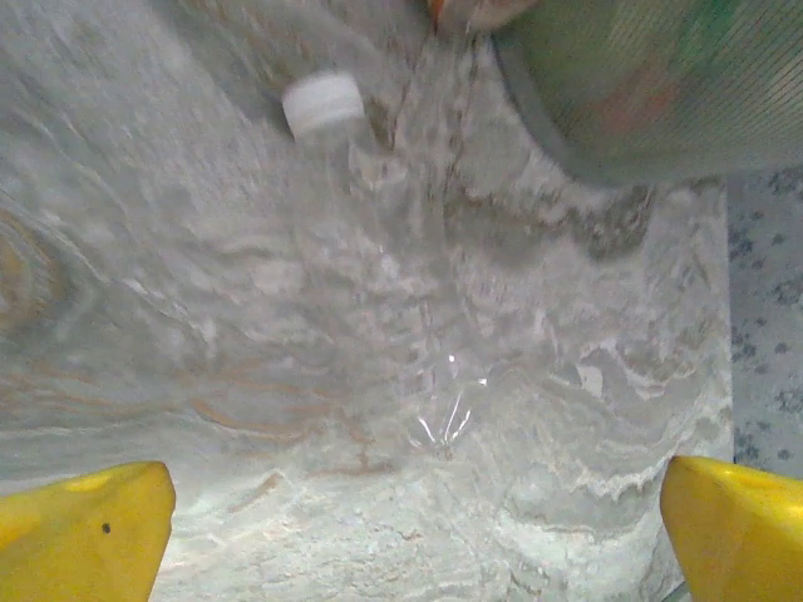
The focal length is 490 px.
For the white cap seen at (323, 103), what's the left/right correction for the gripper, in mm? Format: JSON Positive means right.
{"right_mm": -36}

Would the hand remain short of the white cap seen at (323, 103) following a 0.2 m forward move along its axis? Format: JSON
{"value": false}

